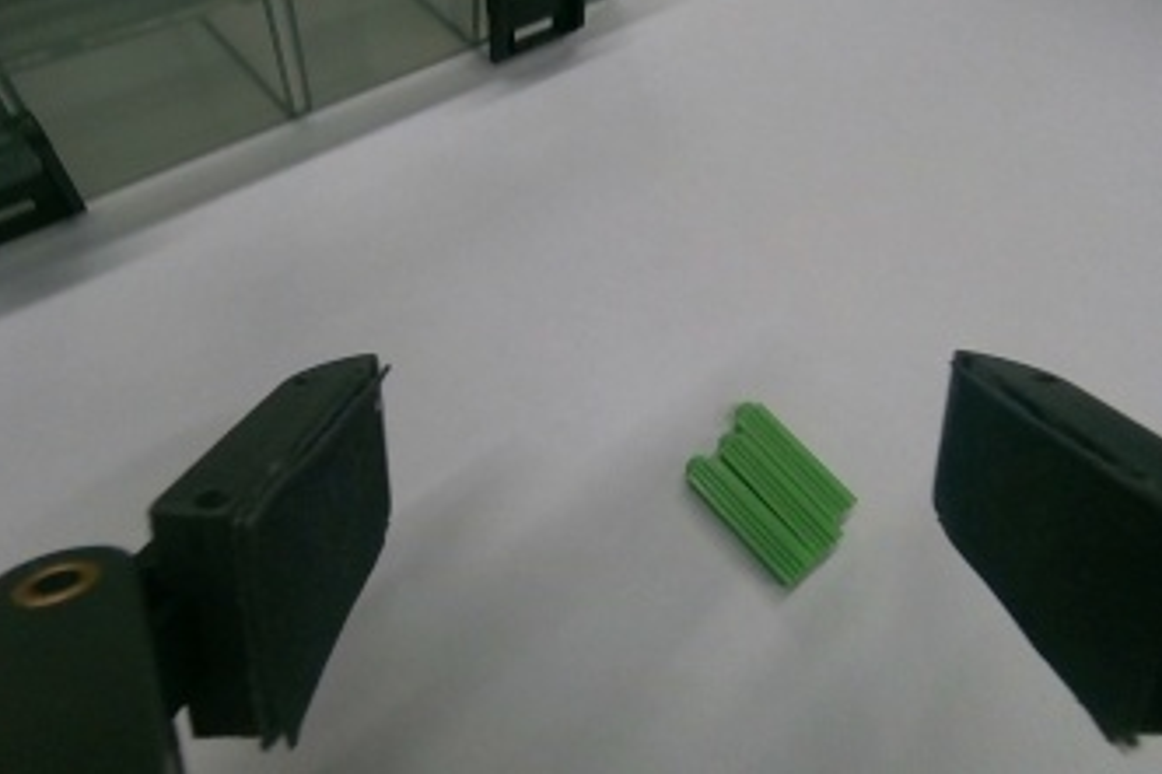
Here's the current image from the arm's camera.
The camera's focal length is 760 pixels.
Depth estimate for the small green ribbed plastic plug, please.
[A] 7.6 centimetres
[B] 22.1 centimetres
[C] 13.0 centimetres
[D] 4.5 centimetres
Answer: [C]
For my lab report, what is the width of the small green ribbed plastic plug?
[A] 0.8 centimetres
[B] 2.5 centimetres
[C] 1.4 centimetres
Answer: [B]
